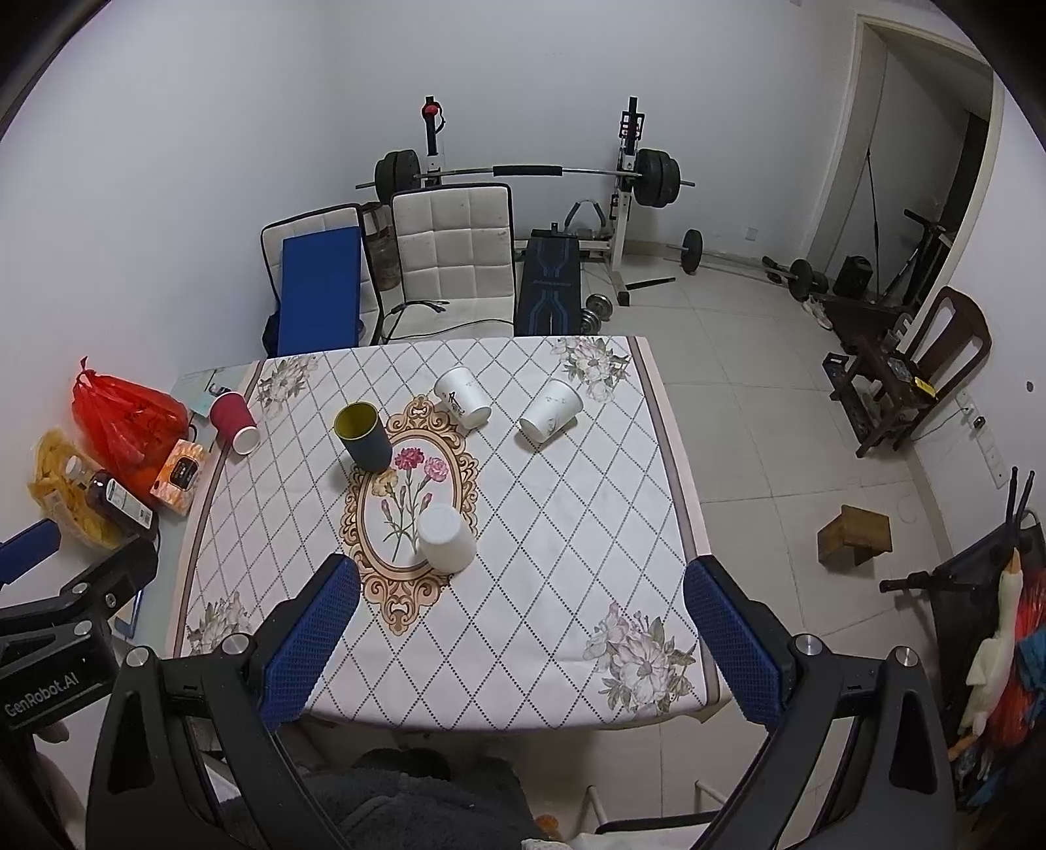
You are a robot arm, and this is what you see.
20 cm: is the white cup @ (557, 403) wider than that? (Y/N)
N.
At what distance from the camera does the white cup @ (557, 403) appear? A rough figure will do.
64 cm.
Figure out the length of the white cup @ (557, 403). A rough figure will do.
11 cm.
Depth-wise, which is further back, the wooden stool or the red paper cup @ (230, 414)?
The wooden stool.
